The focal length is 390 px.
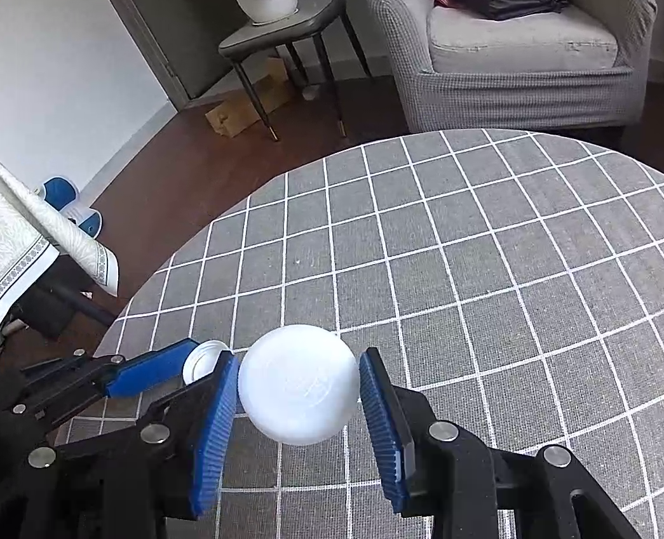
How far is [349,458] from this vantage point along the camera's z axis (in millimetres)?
162

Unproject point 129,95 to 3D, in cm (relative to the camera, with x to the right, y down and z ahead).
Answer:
(-114.3, -100.0, 186.1)

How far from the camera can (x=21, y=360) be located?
1.144 meters

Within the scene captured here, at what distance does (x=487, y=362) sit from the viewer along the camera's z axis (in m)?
0.170

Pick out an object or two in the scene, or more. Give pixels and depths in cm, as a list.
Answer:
- cap (201, 362): 20.9 cm
- white plastic bottle (298, 383): 11.8 cm

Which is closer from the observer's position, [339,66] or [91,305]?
[91,305]

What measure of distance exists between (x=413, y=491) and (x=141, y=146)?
92.74 inches

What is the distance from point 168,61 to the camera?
199.3 centimetres

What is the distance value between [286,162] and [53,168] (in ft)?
4.180

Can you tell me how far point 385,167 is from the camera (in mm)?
281

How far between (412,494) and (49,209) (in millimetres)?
715

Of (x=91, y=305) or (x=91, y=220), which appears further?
(x=91, y=220)

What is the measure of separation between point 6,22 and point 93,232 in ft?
3.984

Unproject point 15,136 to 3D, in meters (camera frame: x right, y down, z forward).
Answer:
(-1.501, -0.636, 1.330)

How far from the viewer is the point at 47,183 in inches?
57.69

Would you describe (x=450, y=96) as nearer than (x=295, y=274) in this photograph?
No

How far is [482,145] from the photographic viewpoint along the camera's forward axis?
0.265m

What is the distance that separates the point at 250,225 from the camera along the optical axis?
0.288 meters
